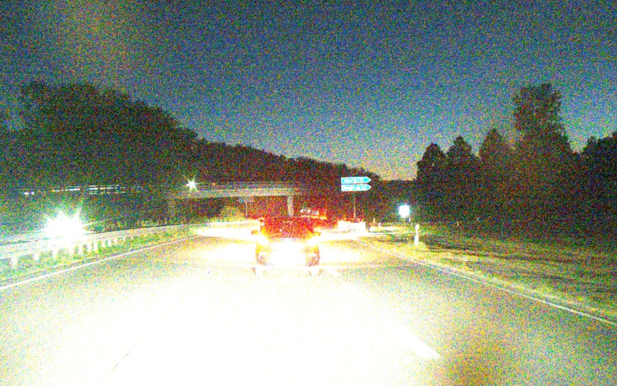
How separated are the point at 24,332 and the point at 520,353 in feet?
20.2

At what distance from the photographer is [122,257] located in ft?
90.4

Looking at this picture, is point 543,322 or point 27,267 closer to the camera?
point 543,322

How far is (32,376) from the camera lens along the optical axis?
7357mm

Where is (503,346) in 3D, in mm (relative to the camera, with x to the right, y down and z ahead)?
(2359, 1782, 9792)

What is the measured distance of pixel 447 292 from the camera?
16.5 m

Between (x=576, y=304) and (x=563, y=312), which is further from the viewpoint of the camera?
(x=576, y=304)

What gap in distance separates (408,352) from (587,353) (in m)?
2.07

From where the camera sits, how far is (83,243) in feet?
87.0

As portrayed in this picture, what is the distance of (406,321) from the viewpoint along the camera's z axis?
39.5ft

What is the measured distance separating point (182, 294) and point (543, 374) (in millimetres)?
8500

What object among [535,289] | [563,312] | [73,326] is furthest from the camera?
[535,289]

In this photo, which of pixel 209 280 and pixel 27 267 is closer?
pixel 209 280

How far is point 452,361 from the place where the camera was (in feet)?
28.5

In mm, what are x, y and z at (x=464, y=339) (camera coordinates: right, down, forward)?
(1979, 1781, 10245)

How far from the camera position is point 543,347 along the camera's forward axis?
31.8ft

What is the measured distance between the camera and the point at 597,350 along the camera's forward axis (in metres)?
9.66

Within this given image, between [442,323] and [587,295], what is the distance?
4232 mm

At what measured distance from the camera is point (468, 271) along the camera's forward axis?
22.2 m

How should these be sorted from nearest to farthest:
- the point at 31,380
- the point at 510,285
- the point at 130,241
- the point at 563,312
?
the point at 31,380
the point at 563,312
the point at 510,285
the point at 130,241

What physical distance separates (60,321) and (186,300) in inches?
129

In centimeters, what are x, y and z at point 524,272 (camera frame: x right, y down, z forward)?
(587, 206, 2199)

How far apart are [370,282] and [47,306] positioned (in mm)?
8126
